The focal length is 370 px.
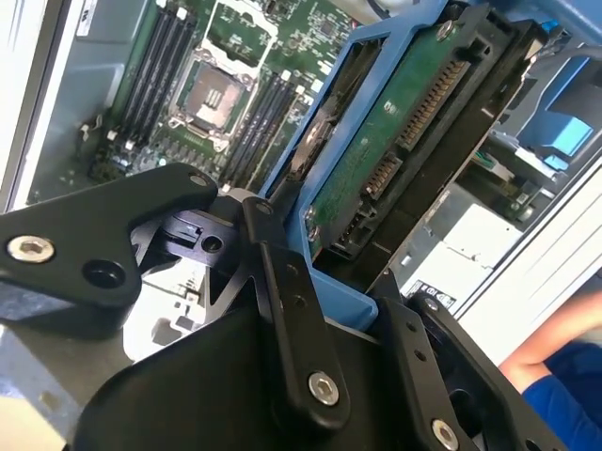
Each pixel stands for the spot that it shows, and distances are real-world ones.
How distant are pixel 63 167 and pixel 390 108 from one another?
14.12 inches

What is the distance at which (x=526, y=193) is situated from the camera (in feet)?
1.155

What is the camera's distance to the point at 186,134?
0.438 m

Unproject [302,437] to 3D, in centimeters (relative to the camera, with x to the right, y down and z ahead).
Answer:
(0.0, 3.6, 6.2)

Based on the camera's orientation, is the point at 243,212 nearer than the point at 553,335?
Yes

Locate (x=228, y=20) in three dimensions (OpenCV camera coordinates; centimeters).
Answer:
(-7.5, -21.5, 38.9)

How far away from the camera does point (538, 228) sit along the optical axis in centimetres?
33.6

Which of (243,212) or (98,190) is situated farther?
(243,212)

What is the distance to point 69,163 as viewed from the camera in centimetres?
37.1

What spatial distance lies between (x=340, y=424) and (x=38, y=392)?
2.00 inches

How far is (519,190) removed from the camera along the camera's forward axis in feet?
1.178

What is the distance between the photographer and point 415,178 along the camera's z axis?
0.364 ft

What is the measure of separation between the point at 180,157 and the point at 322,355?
16.45 inches

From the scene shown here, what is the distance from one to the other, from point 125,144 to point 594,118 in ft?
1.545

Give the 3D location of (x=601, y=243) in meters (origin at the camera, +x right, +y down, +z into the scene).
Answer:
(0.468, 0.031, 0.572)

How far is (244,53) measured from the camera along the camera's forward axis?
0.403 m

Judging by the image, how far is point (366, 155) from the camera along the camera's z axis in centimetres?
11.9

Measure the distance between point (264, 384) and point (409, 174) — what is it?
72 millimetres

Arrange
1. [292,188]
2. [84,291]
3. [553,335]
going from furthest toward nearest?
[553,335] → [292,188] → [84,291]

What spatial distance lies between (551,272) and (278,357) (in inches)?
26.08

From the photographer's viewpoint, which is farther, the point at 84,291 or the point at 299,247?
the point at 299,247

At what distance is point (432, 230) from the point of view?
0.357m

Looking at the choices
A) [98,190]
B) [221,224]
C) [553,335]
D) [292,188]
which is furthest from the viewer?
[553,335]
